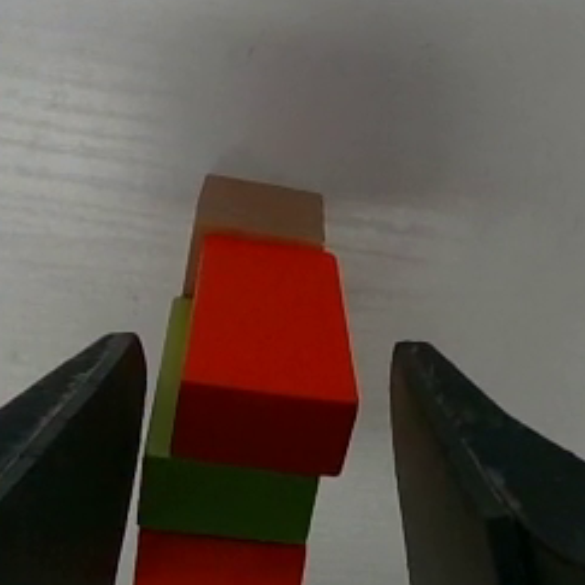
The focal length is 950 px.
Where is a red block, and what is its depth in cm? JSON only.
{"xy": [270, 386], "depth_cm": 12.9}
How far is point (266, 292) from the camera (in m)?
0.15
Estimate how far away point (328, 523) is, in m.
0.23
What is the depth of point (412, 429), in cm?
12.1
